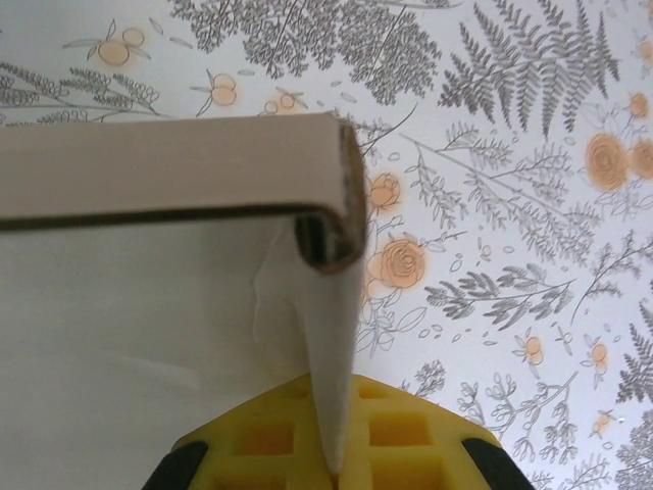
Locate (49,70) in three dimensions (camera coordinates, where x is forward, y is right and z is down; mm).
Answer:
(162, -115, -71)

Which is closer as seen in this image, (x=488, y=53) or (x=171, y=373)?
(x=171, y=373)

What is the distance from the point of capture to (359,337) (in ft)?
0.665

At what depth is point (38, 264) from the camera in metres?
0.150

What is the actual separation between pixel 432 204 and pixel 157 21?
6.36 inches

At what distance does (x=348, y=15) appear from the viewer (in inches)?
8.25

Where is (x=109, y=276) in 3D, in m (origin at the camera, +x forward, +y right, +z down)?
(0.155, -0.086, 0.012)

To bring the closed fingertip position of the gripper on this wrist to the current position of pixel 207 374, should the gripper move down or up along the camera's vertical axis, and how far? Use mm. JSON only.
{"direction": "down", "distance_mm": 20}

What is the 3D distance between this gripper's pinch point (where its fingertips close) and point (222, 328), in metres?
0.089

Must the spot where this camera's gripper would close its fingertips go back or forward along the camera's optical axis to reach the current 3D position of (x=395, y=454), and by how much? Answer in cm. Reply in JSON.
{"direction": "back", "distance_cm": 3.3}

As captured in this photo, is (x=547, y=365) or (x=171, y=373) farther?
(x=547, y=365)

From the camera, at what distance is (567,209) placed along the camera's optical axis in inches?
10.14

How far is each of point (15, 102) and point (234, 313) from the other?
121 millimetres

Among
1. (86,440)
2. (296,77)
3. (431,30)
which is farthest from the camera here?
(431,30)

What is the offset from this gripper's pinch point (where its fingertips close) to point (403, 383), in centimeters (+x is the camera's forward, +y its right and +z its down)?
(11.8, 3.8, 3.8)

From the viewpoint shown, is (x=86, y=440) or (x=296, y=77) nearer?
(x=86, y=440)

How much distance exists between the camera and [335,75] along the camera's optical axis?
0.673 ft

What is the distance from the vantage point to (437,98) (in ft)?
0.743

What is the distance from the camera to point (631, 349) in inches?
10.72

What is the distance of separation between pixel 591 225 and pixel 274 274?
0.222 m

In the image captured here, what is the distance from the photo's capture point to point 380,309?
208 mm

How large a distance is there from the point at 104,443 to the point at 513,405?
0.215m

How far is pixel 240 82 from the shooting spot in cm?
18.8

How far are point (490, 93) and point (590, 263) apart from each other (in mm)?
131

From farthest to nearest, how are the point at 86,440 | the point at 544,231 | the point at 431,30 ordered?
the point at 544,231
the point at 431,30
the point at 86,440

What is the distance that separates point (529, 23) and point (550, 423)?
9.96 inches

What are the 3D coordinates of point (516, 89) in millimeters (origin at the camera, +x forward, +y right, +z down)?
(247, 117, -97)
